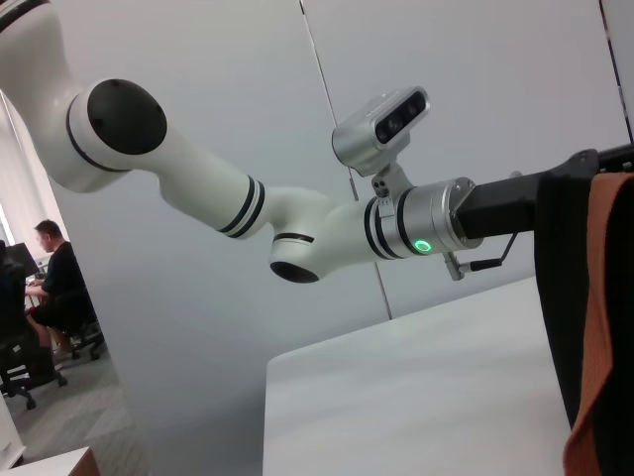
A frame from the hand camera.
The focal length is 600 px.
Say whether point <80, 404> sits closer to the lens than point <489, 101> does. No.
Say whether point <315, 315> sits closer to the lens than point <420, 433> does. No.
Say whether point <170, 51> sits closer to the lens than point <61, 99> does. No.
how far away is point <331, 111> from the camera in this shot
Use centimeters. 80.5 cm or so.
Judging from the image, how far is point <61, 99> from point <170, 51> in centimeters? 35.9 cm
